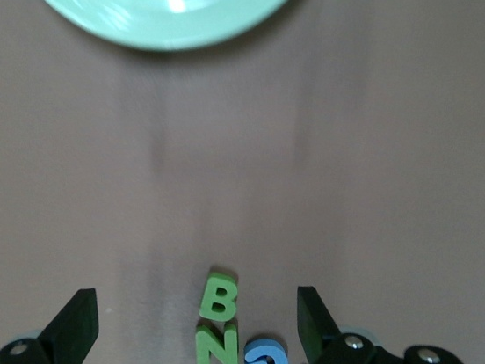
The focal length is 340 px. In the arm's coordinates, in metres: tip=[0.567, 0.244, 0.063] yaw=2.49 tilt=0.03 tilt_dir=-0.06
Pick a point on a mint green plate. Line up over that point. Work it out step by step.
Mint green plate: pixel (165, 0)
Spot straight below the gripper: (205, 241)
Offset right in the picture ~ -0.021 m
Offset up in the picture ~ 0.158 m
Picture right, in the arm's axes = (cos(yaw), sin(yaw)) = (cos(2.49), sin(2.49)) = (-0.795, 0.606)
Picture up, in the arm's axes = (-sin(yaw), cos(yaw)) = (-0.606, -0.795)
Move = offset right * picture right + offset up * picture up = -0.021 * (-0.795, 0.606) + 0.158 * (-0.606, -0.795) = (-0.079, -0.138) m
Goal = tip + move = (0.567, 0.244) + (-0.079, -0.138) = (0.488, 0.106) m
Distance to move = sqrt((-0.079)**2 + (-0.138)**2) = 0.159 m
Lined up to begin with (within 0.02 m)? 0.159 >= 0.02, so no
